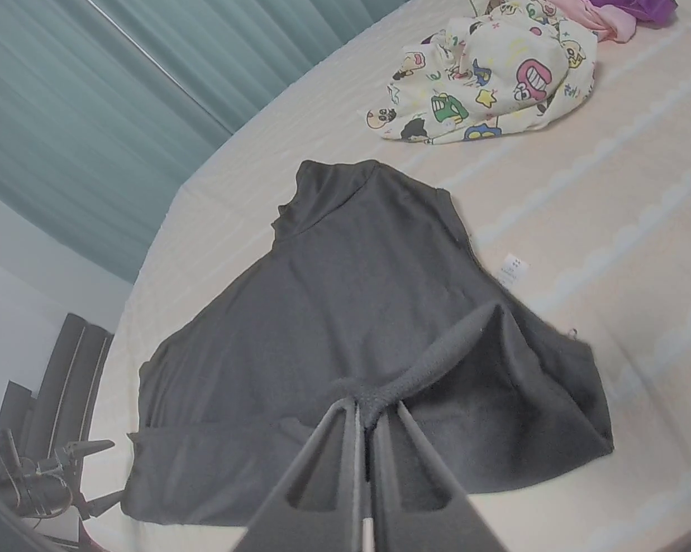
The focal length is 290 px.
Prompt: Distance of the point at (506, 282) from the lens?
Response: 0.199 meters.

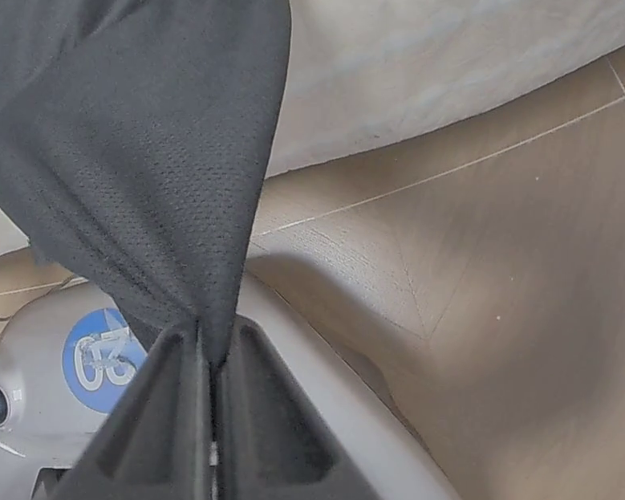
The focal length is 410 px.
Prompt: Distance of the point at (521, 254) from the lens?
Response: 0.571 meters.

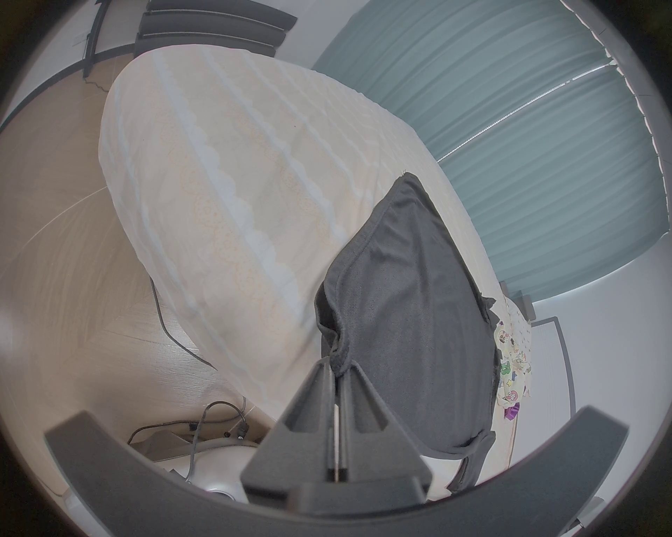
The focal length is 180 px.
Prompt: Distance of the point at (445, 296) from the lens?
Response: 0.270 meters.

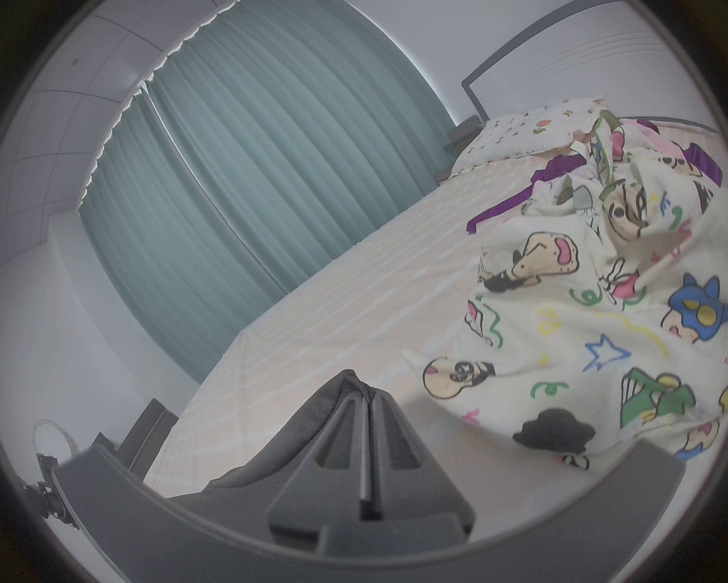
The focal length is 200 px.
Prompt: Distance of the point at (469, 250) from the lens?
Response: 0.274 meters.

